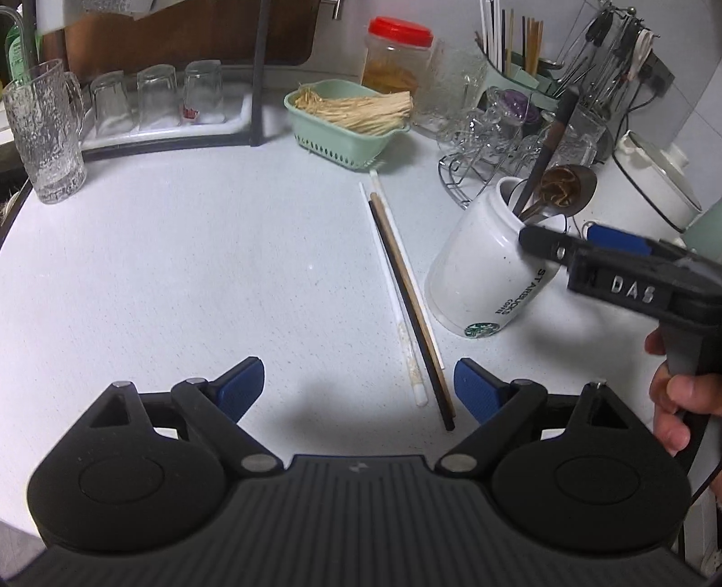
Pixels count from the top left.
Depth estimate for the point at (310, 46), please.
around 0.356 m

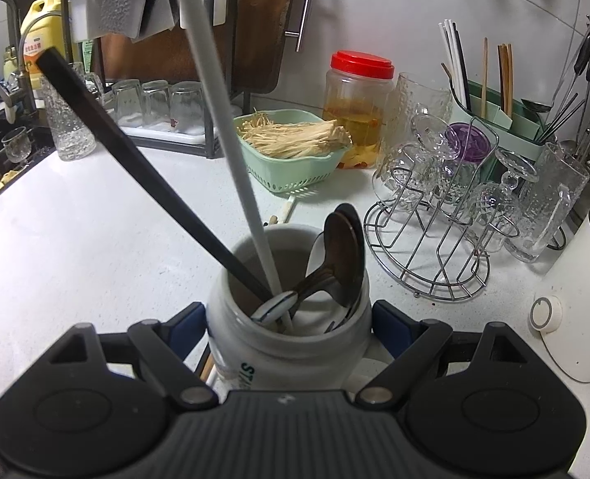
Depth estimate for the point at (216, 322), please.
around 0.114 m

